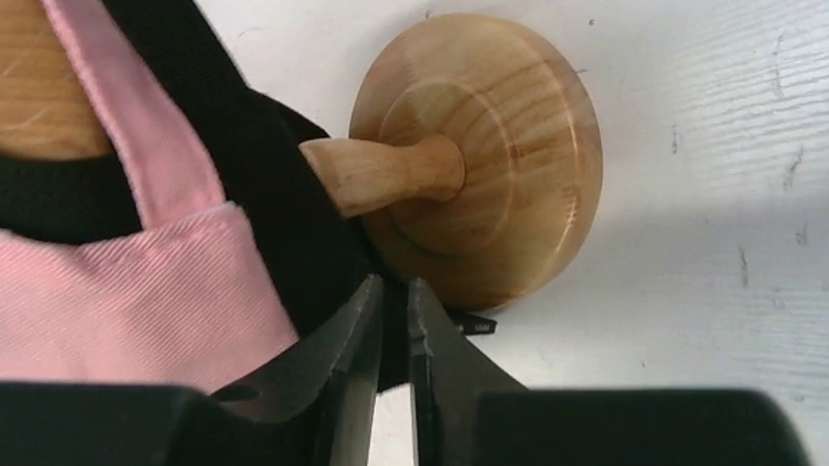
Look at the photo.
forward fingertip travel left to the wooden stand at (489, 149) ... 12 cm.
the wooden stand at (489, 149) lateral side vs the fingertips ... Right.
